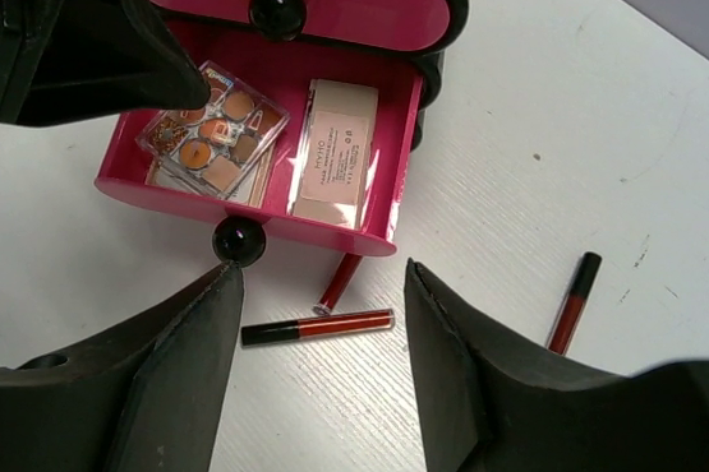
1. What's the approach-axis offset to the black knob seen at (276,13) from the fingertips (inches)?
6.3 in
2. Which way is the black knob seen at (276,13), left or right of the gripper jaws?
left
